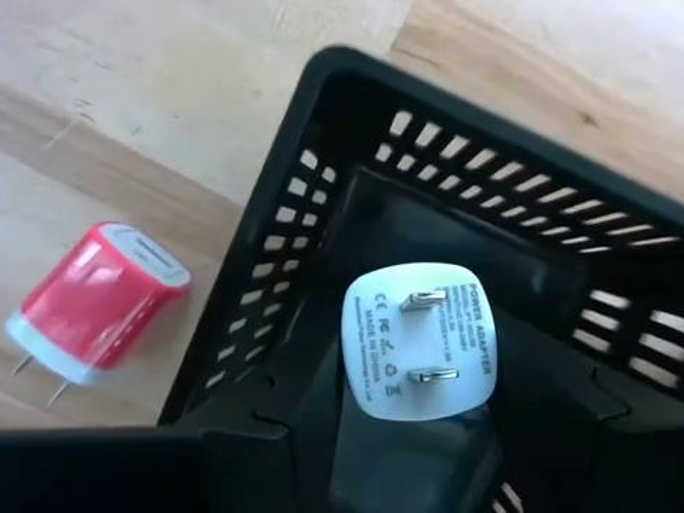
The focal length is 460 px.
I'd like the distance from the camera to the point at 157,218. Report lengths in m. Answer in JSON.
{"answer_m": 0.150}
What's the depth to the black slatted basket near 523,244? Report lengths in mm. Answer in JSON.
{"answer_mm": 147}
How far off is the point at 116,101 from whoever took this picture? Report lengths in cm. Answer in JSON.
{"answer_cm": 14.7}
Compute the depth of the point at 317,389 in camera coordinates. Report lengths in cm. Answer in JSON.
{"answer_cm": 7.4}
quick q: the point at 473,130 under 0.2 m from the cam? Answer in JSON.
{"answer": true}
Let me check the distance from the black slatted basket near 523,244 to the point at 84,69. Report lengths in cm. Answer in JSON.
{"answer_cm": 14.7}
